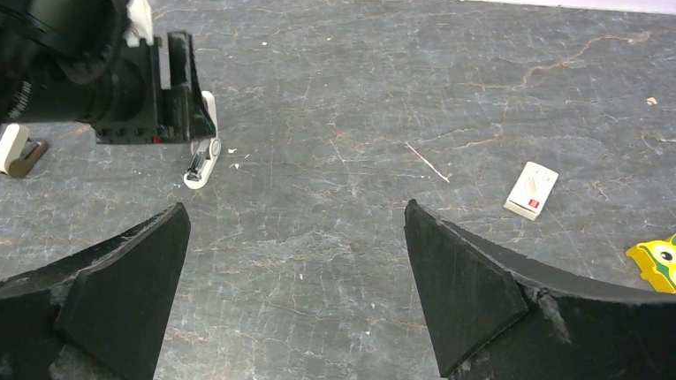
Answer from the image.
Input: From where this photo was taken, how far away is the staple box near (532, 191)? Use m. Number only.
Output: 0.374
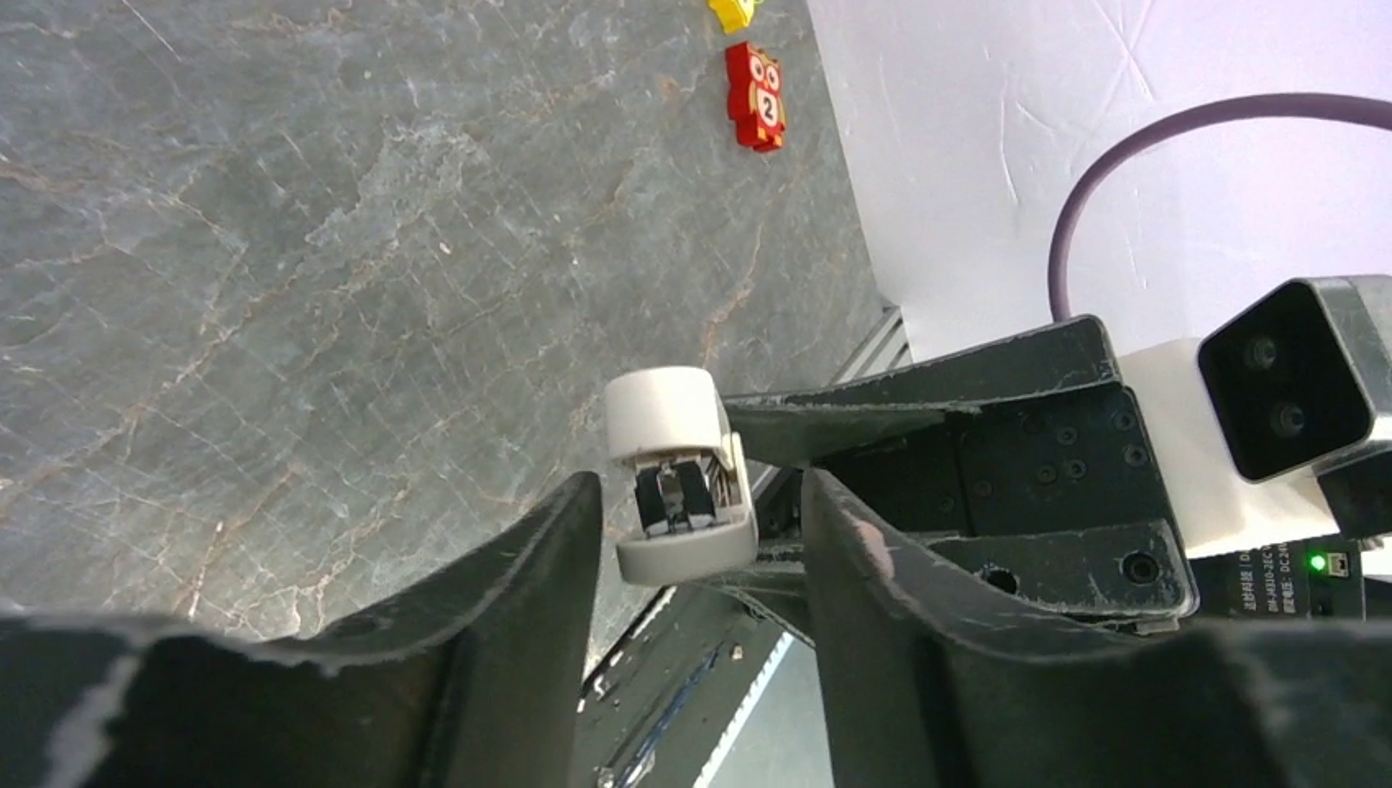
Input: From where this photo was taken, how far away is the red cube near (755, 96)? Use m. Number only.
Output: 0.509
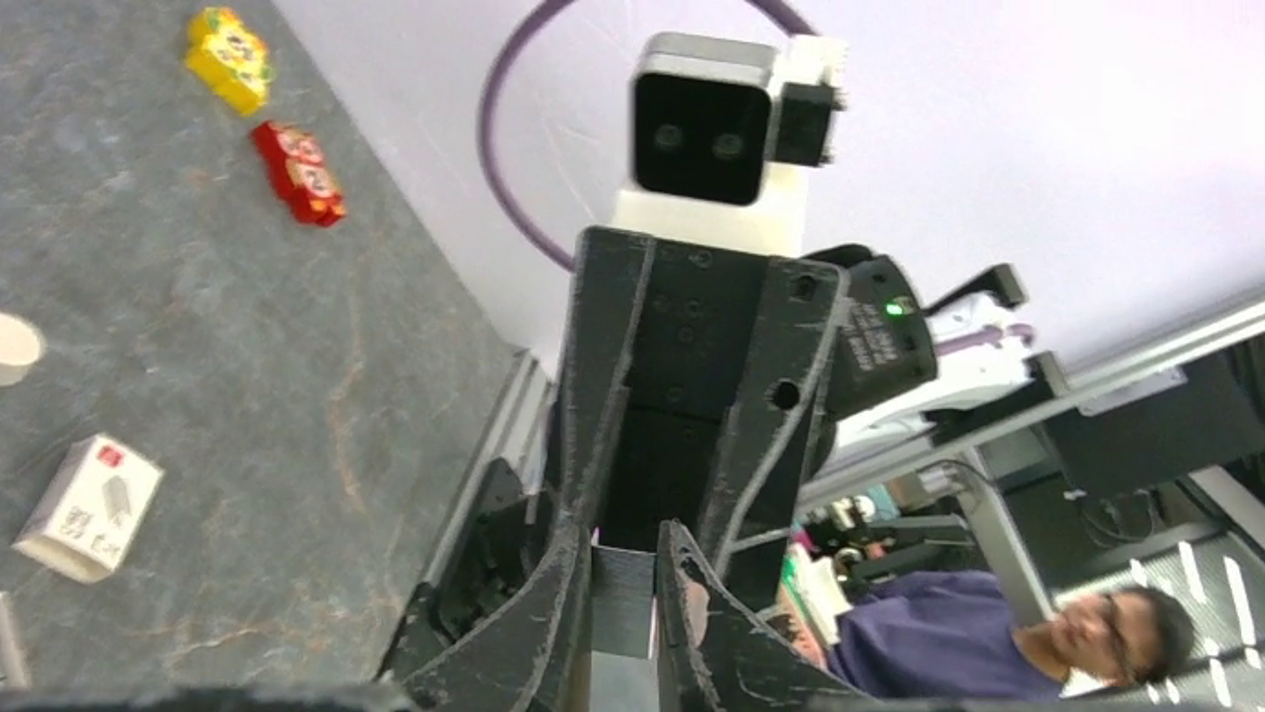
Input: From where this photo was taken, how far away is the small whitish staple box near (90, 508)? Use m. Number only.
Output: 0.306
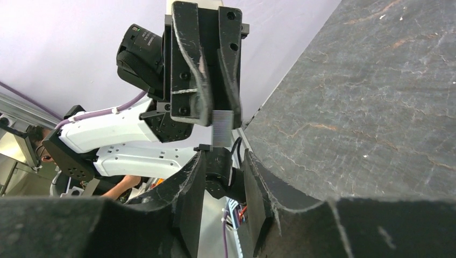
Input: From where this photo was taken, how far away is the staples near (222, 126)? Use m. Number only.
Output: 0.145
